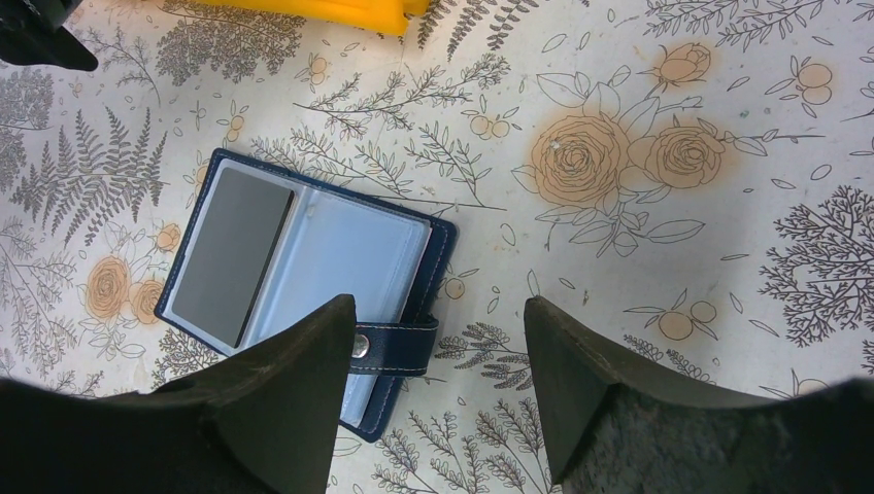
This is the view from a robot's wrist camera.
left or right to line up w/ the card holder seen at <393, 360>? Left.
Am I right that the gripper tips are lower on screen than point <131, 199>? Yes.
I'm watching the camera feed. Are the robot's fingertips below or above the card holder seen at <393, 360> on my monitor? Above.
